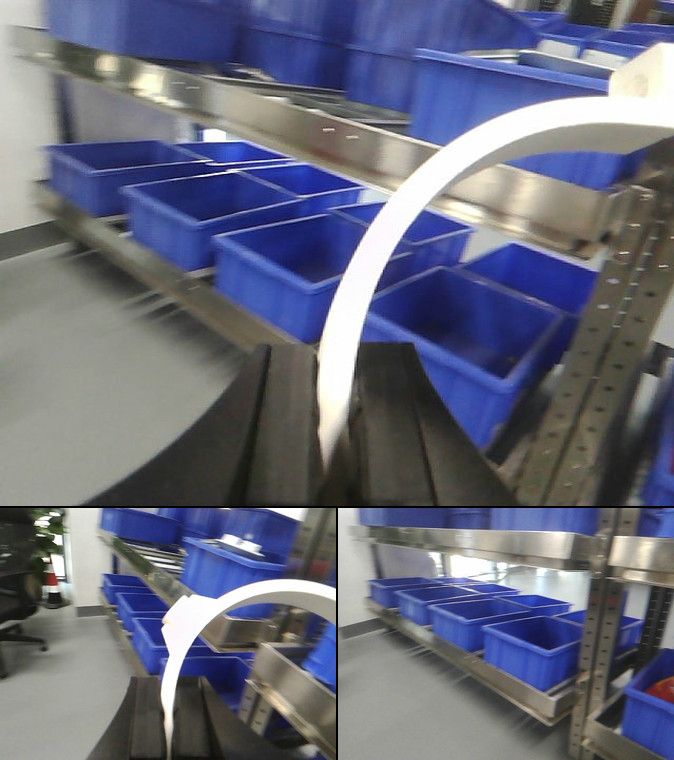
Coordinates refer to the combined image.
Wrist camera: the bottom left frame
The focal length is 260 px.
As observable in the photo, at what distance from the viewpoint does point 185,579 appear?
0.947 meters

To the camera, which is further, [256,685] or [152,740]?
[256,685]

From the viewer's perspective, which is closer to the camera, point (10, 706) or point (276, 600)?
point (276, 600)

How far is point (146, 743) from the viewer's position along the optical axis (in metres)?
0.076

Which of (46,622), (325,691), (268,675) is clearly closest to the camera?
(325,691)

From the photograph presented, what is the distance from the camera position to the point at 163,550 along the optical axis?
1.685 metres

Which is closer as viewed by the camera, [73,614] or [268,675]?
[268,675]

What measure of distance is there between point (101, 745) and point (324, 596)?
0.396 ft

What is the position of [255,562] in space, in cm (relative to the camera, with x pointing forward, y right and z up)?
(64.4, 21.5, 15.7)

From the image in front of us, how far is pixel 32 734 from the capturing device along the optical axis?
1317 millimetres

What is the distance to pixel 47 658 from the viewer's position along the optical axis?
1.889m

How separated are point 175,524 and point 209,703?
1864 millimetres

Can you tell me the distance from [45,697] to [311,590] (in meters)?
1.679

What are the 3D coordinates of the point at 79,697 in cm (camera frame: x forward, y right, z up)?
(157.0, -52.4, -43.2)

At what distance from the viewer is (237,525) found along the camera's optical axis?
0.992m

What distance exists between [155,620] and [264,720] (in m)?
0.927

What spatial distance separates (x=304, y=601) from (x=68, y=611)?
8.765 ft

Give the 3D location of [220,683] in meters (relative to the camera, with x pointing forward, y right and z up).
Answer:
(1.400, 0.285, -0.308)

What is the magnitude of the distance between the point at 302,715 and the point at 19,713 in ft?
4.684

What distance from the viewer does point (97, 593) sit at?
2461 mm

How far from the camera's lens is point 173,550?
5.665 ft

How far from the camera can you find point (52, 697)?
1.554 meters

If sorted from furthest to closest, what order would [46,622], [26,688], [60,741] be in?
1. [46,622]
2. [26,688]
3. [60,741]
